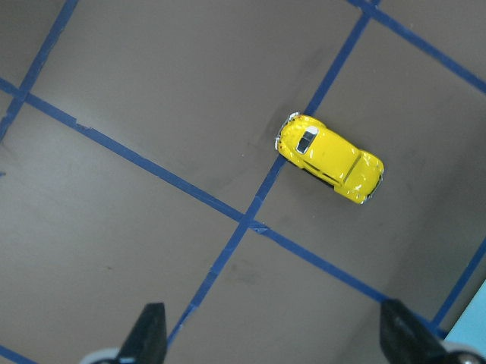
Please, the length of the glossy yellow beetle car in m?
The longest side of the glossy yellow beetle car is approximately 0.107 m.
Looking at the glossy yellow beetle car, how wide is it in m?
The real width of the glossy yellow beetle car is roughly 0.043 m.
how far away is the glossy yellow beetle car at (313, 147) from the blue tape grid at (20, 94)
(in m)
Measured point to point, the blue tape grid at (20, 94) and the glossy yellow beetle car at (313, 147) are 0.278 m apart.
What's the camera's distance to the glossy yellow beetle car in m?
The depth of the glossy yellow beetle car is 0.321 m.
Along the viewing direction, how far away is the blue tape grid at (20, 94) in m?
From where the picture was taken, the blue tape grid at (20, 94) is about 0.331 m away.
